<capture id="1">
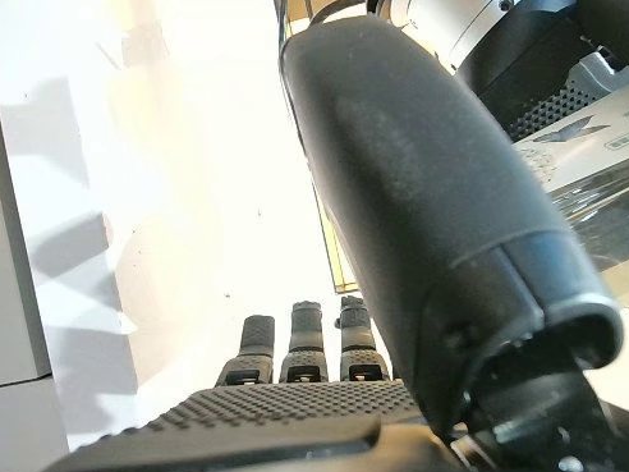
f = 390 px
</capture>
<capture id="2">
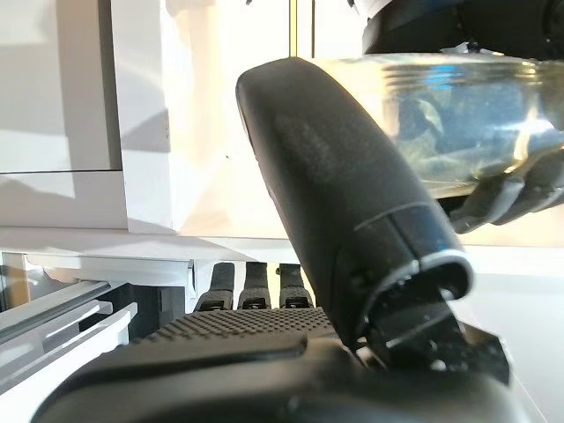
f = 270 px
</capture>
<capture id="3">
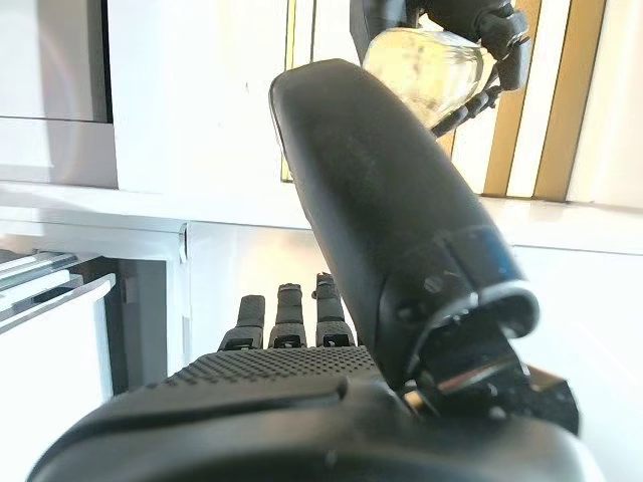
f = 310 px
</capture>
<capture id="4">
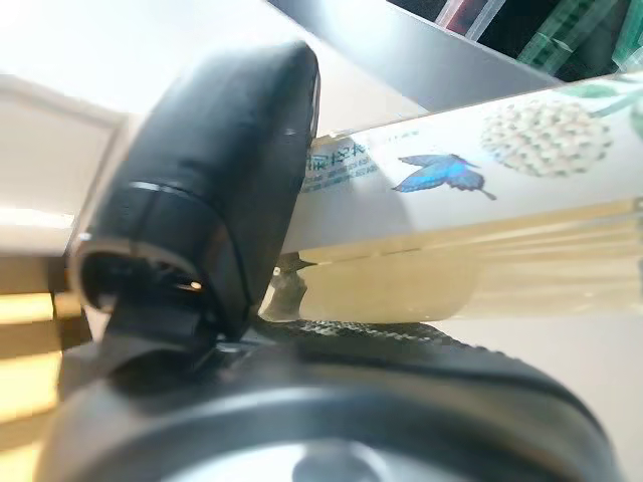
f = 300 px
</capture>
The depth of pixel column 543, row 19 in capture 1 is 15.1 centimeters.
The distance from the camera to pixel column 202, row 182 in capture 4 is 5.6 centimeters.
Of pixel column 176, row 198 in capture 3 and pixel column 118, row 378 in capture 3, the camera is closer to pixel column 176, row 198 in capture 3.
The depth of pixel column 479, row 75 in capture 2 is 9.7 centimeters.
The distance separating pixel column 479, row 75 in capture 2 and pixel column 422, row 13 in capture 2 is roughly 8.3 centimeters.
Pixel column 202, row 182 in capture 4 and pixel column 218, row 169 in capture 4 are 0.4 centimeters apart.
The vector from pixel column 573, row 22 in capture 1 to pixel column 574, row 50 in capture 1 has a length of 1.1 centimeters.
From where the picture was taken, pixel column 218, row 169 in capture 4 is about 5.8 centimeters away.
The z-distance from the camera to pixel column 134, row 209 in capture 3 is 27.2 centimeters.
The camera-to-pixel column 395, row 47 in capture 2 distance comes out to 16.2 centimeters.
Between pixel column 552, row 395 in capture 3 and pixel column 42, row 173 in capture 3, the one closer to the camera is pixel column 552, row 395 in capture 3.
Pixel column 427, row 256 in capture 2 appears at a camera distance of 5.0 centimeters.
